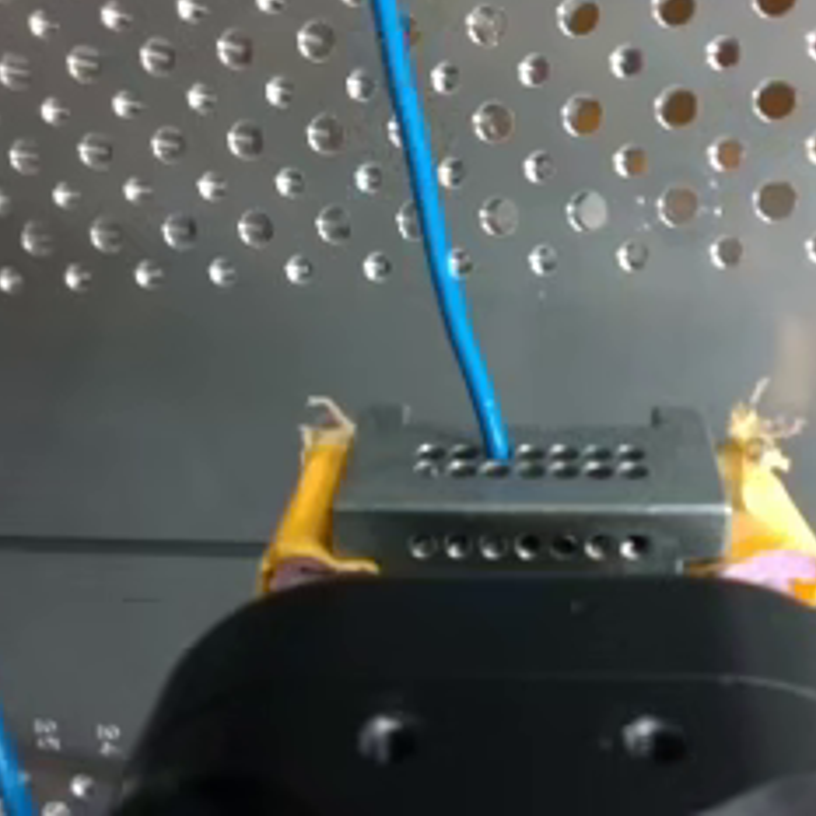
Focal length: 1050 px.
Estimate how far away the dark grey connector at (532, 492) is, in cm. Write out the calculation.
Physical span ≈ 4.1 cm
Edges: (341, 492), (723, 492)
Apparent span = 723 - 341 = 382 px
Depth = focal length · physical span / apparent span = 1050 · 4.1 / 382 = 11.3 cm
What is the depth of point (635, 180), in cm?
22.6
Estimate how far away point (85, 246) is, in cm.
26.1
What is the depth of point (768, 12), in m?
0.213
